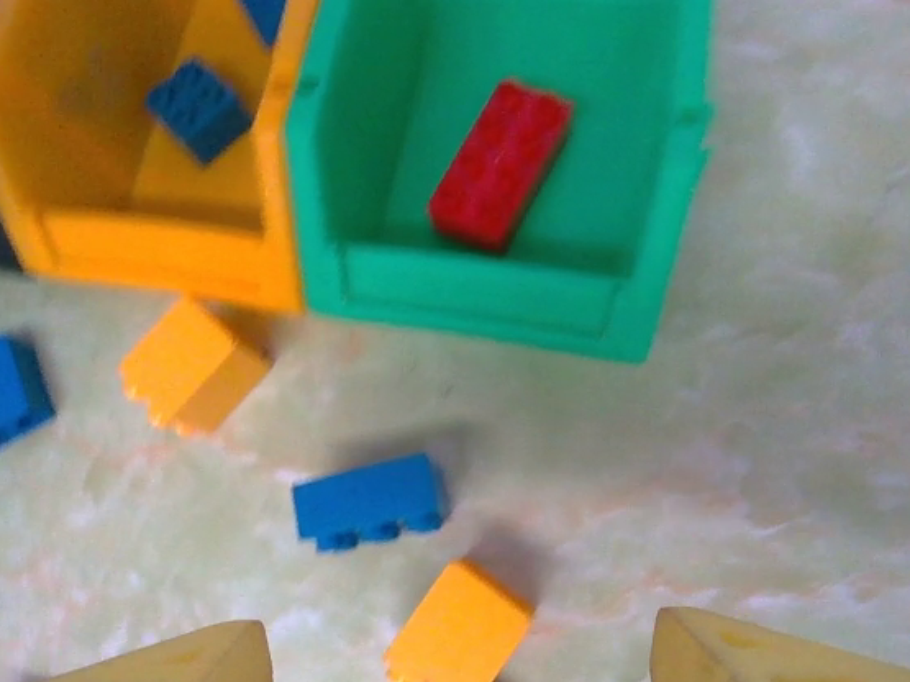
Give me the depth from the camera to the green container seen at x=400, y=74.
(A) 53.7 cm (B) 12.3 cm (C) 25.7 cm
C
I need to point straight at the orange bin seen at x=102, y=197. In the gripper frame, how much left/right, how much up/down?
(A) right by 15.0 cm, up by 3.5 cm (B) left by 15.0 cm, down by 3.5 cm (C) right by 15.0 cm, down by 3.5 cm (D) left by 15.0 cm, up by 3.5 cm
D
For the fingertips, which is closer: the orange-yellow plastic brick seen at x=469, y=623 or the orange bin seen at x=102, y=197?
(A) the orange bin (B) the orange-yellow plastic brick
B
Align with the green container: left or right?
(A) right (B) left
B
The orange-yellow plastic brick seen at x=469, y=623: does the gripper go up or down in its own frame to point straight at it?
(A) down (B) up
A
